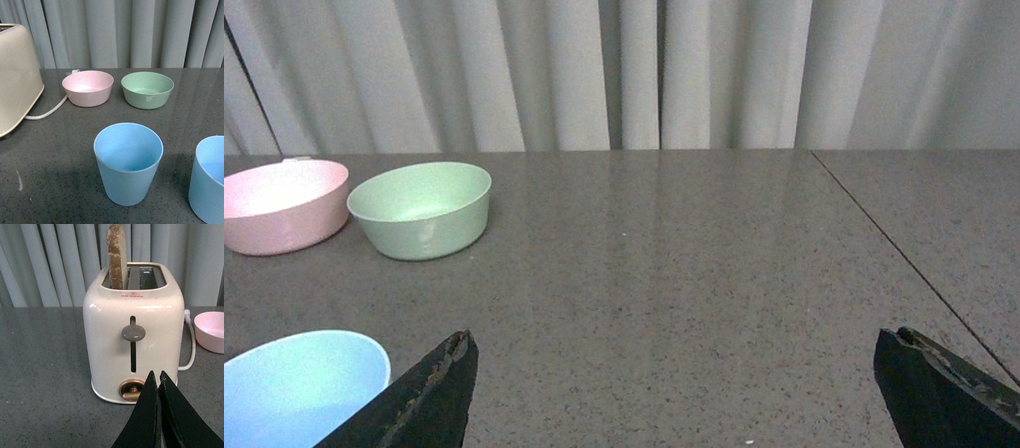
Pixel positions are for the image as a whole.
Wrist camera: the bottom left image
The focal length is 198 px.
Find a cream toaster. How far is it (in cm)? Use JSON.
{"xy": [133, 330], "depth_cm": 19.4}
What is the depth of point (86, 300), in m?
0.225
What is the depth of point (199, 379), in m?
0.332
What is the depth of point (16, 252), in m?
0.527
